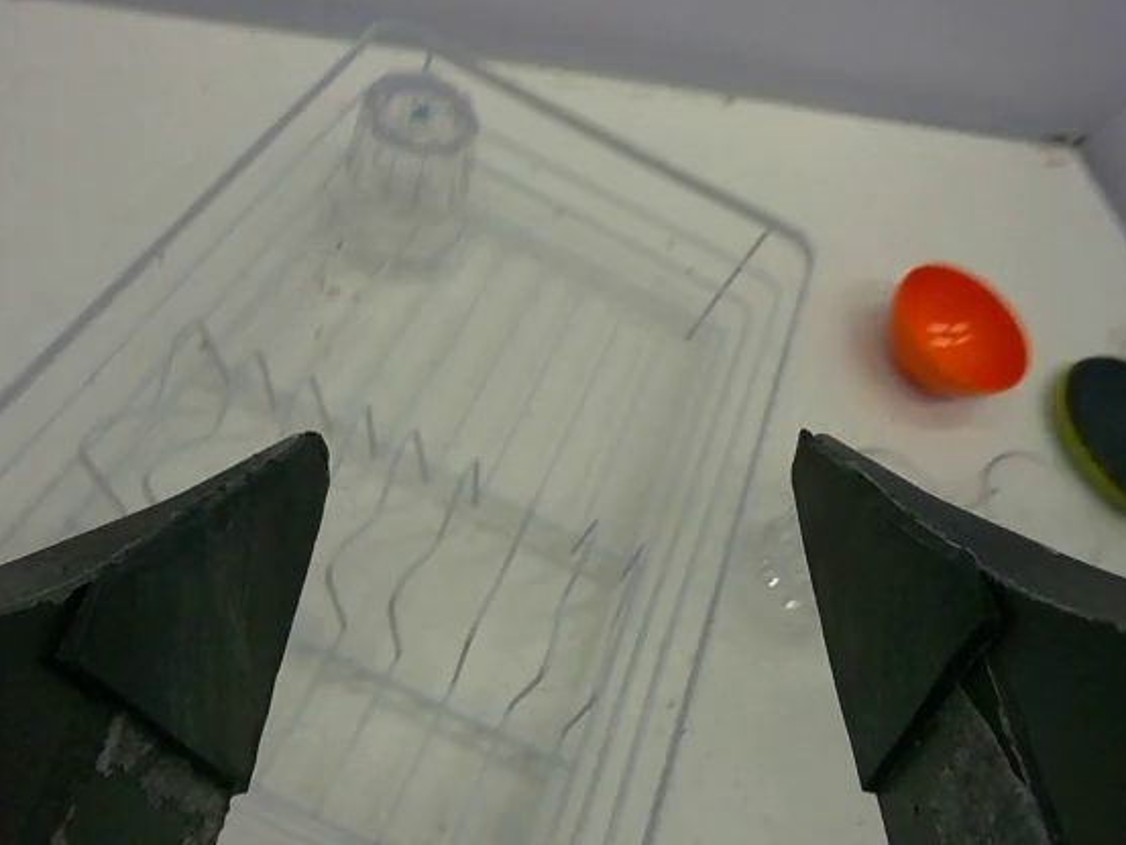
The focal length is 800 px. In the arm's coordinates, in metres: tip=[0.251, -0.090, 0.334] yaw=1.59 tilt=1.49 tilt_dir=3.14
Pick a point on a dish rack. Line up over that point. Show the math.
Dish rack: pixel (528, 326)
Where the gripper would land: (374, 776)
Offset right in the image ~ 0.056 m
Offset up in the image ~ 0.274 m
Image right, in the arm's axes = (cos(yaw), sin(yaw)) = (cos(1.59), sin(1.59)) = (-0.019, 1.000)
Image up, in the arm's axes = (-sin(yaw), cos(yaw)) = (-1.000, -0.019)
Move = offset right * image right + offset up * image up = 0.056 * (-0.019, 1.000) + 0.274 * (-1.000, -0.019) = (-0.275, 0.051) m
New position = tip + move = (0.251, -0.090) + (-0.275, 0.051) = (-0.024, -0.039) m
Distance to move = sqrt((-0.275)**2 + 0.051**2) = 0.280 m
Lined up before the move (within 0.02 m)? 0.280 >= 0.02, so no
